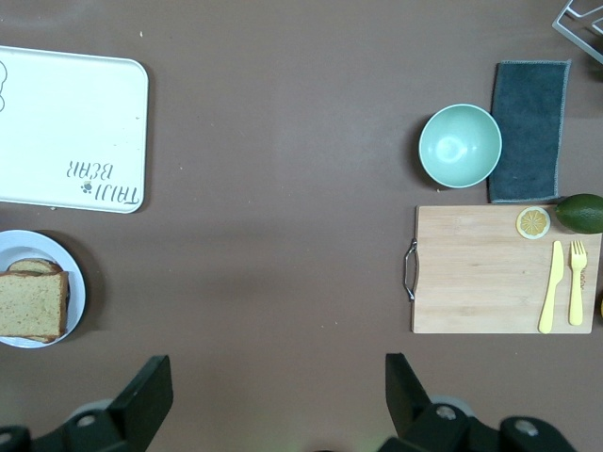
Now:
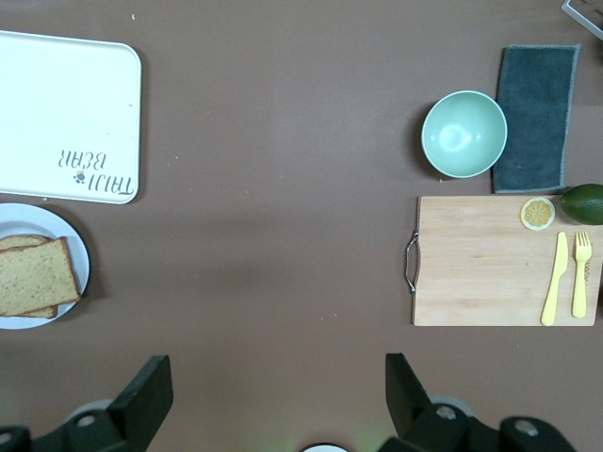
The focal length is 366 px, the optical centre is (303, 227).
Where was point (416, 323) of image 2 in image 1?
[416, 331]
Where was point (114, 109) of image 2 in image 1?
[121, 122]
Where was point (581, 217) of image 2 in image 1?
[576, 226]
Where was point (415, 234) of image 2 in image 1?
[414, 243]
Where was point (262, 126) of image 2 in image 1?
[264, 138]
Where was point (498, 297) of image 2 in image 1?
[496, 304]
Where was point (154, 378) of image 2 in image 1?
on the gripper
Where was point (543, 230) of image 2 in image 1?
[538, 239]
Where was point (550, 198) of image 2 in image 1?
[545, 207]
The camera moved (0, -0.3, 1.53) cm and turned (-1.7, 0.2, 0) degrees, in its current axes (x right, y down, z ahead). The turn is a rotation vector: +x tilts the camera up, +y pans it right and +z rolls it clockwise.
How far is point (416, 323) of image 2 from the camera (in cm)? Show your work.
Same point in image 1: (416, 331)
Lens distortion: small
With the camera's turn undone = (416, 331) rotated by (1.7, -0.2, 0) degrees = (414, 319)
Disparity in y = 319 - 323 = -4 px, too small to triangulate
Depth by eye: about 66.3 cm
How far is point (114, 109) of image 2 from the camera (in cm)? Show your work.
Same point in image 1: (121, 122)
Lens distortion: small
With the camera's turn undone = (121, 122) rotated by (1.7, -0.2, 0) degrees = (118, 110)
Disparity in x = 118 - 114 = 4 px, too small to triangulate
Depth by eye: about 61.4 cm
